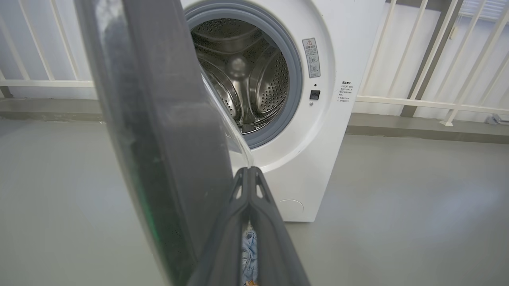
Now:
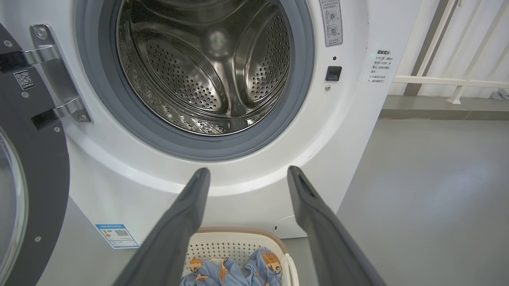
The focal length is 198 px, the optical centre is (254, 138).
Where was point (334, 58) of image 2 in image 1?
[315, 85]
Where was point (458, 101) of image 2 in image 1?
[450, 124]
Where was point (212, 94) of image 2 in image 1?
[229, 105]
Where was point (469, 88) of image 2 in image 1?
[463, 112]
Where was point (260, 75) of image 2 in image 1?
[268, 92]
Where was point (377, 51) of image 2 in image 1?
[342, 82]
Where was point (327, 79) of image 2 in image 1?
[310, 98]
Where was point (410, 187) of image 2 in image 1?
[393, 193]
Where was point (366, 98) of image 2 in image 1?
[337, 112]
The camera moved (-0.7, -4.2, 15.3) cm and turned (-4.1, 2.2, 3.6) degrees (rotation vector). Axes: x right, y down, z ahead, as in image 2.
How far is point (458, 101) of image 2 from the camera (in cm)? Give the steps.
Match in image 1: (450, 124)
Lens distortion: too large to triangulate
Depth ≈ 129.0 cm
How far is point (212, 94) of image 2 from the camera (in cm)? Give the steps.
Match in image 1: (229, 105)
Lens distortion: small
With the camera's turn undone = (229, 105) rotated by (4.1, -2.2, -3.6) degrees = (218, 92)
Shift in x = 218 − 212 = 6 px, too small to triangulate
Depth ≈ 61.0 cm
